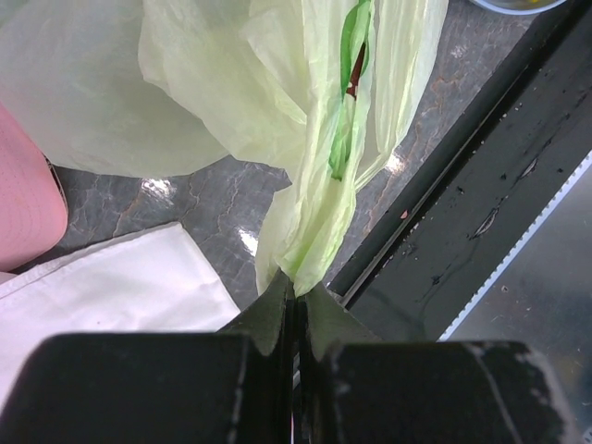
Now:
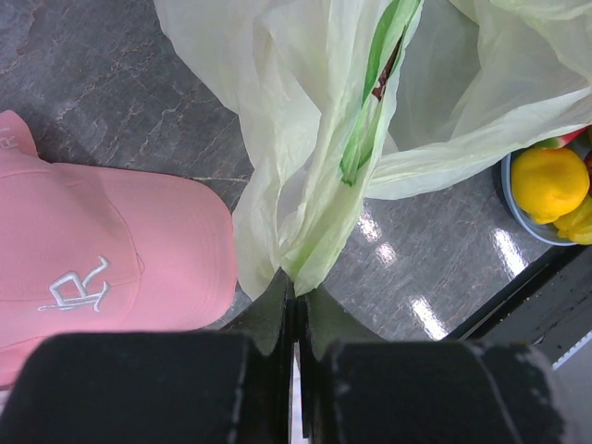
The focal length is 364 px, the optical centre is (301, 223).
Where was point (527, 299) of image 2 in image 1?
[504, 116]
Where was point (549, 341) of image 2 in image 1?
[545, 166]
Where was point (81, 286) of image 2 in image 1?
out of view
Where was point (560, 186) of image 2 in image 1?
out of view
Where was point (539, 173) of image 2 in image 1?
out of view
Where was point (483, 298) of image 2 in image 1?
[441, 127]
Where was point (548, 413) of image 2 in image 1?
on the gripper
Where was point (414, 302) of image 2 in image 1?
hidden
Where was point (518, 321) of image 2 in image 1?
[498, 148]
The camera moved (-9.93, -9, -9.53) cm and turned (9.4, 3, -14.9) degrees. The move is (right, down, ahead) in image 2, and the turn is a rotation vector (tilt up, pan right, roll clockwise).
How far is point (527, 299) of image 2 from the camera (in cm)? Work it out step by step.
Match in image 1: (504, 116)
Lens distortion: small
With the camera's turn undone = (504, 116) rotated by (-9.4, -3, 14.9) degrees = (488, 230)
Parallax in y = 230 − 299 = -69 px
Pixels from centre = 230 − 223 = 7 px
Depth = (focal length × move down − pixels from centre × move ahead) ÷ parallax = (364 × (-9) − 7 × (-9.53)) ÷ (-69) = (-3276 − (-66.71)) ÷ (-69) = -3209.29 ÷ (-69) = 46.5 cm
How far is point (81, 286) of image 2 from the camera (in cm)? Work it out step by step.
Match in image 1: out of view, so can't triangulate
Estimated depth ≈ 23.7 cm
